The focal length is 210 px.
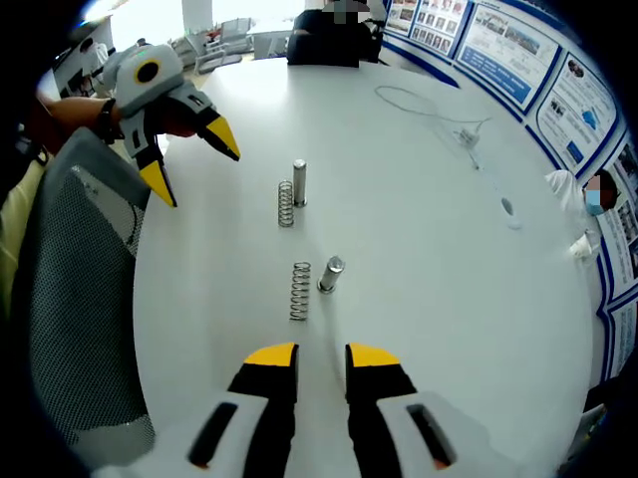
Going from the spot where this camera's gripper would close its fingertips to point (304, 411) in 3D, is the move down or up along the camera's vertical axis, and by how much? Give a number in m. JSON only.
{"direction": "down", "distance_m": 0.080}

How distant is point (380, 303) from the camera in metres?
0.187

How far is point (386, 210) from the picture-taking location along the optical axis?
234 millimetres

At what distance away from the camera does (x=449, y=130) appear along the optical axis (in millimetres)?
362

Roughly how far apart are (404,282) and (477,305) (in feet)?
0.353

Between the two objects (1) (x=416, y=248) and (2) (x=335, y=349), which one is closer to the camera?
(2) (x=335, y=349)

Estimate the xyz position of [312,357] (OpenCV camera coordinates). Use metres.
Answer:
(-0.009, 0.094, 0.161)

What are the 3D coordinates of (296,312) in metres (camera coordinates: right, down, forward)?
(-0.023, 0.058, 0.176)

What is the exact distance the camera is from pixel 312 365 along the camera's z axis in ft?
0.517

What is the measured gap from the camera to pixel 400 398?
0.052 m

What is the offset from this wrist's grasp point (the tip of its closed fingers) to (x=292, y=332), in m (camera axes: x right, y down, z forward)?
(-0.030, 0.012, 0.043)

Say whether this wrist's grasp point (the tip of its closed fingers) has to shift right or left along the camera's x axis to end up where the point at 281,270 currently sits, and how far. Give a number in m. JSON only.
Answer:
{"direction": "left", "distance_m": 0.042}

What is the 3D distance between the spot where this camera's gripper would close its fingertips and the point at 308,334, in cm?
4.9

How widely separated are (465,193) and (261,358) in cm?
34.3

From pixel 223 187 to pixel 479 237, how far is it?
0.347m

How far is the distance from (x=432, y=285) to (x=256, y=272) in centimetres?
17.9

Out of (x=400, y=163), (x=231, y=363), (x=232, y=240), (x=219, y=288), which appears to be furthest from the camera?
(x=400, y=163)

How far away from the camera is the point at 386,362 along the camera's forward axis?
0.254 ft

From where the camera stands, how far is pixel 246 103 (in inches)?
12.61

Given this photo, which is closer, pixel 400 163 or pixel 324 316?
pixel 324 316

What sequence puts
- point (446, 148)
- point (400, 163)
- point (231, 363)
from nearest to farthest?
point (231, 363)
point (400, 163)
point (446, 148)

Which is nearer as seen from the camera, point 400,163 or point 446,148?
point 400,163

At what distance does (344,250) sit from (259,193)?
11.4 cm

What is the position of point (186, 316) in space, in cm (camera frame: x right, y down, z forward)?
(-12.8, 6.6, 16.1)

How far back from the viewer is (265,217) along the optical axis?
0.701 feet

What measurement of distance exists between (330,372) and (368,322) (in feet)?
0.187

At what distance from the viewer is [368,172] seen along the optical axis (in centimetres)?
25.8
